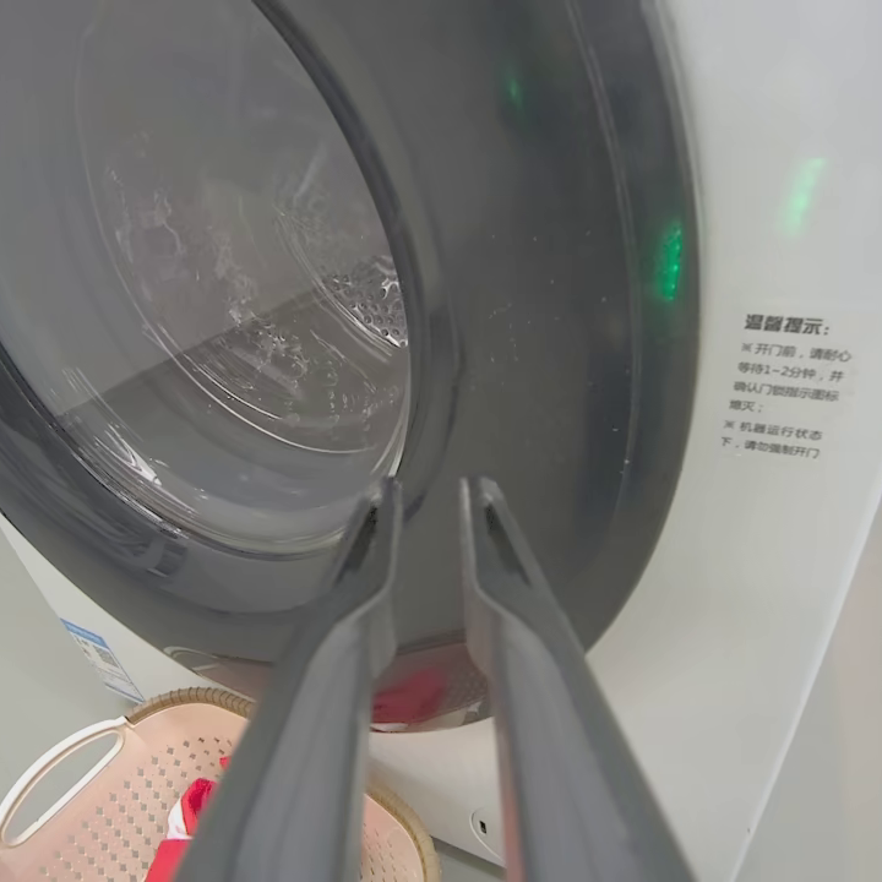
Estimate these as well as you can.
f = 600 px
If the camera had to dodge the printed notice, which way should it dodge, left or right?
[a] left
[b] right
a
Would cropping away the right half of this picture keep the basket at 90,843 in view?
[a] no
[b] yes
b
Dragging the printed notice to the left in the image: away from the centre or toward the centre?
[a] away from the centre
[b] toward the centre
b
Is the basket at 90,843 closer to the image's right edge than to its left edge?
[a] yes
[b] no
b
